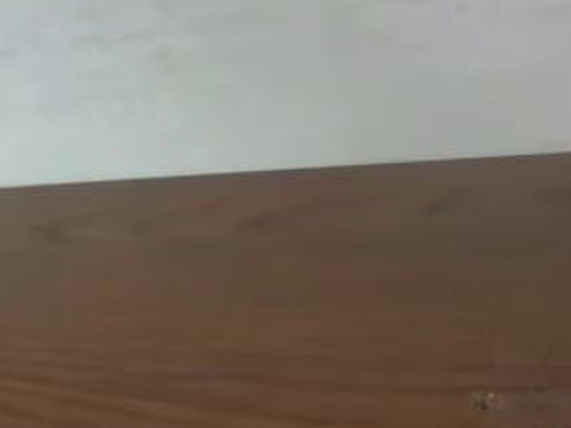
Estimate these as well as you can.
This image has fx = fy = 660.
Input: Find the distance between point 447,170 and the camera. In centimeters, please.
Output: 57.7 cm
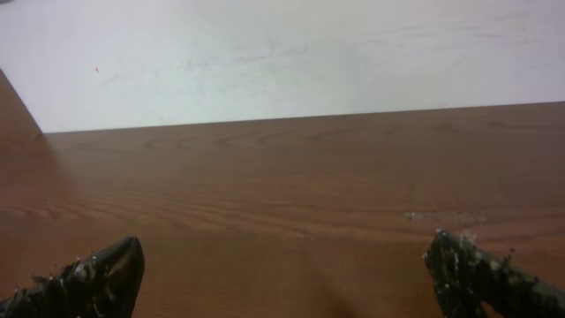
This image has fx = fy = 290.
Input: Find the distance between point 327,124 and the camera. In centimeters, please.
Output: 56.7 cm
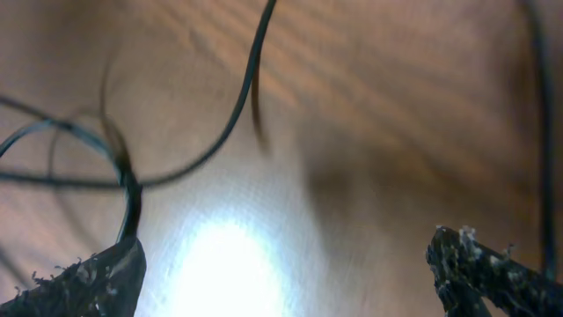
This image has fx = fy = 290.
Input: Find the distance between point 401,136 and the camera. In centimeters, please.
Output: 16.6 cm
